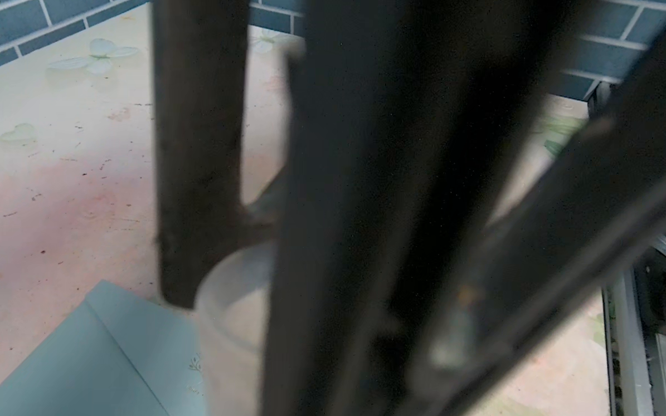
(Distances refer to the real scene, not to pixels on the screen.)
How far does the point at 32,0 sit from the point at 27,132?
0.263 metres

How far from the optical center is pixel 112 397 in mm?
196

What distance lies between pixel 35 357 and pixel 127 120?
27.1cm

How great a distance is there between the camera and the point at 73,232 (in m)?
0.286

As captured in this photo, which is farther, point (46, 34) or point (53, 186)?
point (46, 34)

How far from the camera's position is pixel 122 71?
1.599 feet

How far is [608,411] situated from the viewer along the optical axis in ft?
0.774

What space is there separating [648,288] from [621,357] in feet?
0.214

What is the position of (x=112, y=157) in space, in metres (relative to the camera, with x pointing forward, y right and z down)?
(0.362, -0.220, -0.046)

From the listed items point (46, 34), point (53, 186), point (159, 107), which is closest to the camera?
point (159, 107)

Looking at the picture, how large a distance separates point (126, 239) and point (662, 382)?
0.395m

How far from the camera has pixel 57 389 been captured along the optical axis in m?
0.195

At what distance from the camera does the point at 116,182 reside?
335 mm

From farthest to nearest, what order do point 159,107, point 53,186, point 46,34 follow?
point 46,34
point 53,186
point 159,107

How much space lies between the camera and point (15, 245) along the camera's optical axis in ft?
0.887

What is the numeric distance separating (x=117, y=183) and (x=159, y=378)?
0.198m

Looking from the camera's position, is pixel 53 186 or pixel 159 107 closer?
pixel 159 107

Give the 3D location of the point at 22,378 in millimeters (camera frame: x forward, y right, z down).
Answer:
(196, -189, 95)

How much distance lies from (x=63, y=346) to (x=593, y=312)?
0.373m

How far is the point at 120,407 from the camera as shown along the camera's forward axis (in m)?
0.192

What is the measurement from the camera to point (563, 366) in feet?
0.836

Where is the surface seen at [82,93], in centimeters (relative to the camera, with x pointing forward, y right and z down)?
(44.1, -30.1, -12.5)
